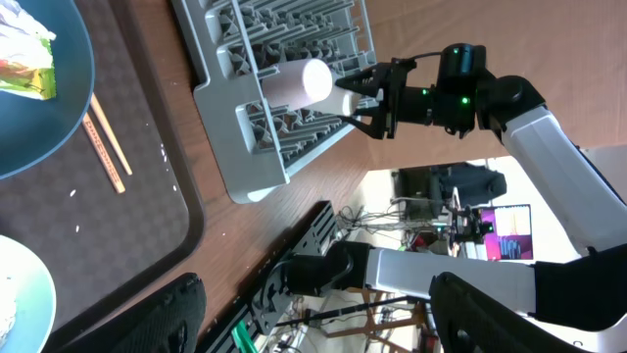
I need to point straight at the blue plate at <40, 123>. How much left/right, how much up/down? [centimeters] Answer in JSON. Use signs: + is right and up.
Answer: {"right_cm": -21.5, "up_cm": 0.2}
How far off is the bowl at <23, 266> from the hand's fingertips? [centimeters] Answer in JSON.
Answer: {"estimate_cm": 24.9}
Tool tip moves 30 centimetres along its heading. Still short of the blue plate at <40, 123> afterwards? Answer in JSON.
Answer: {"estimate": false}
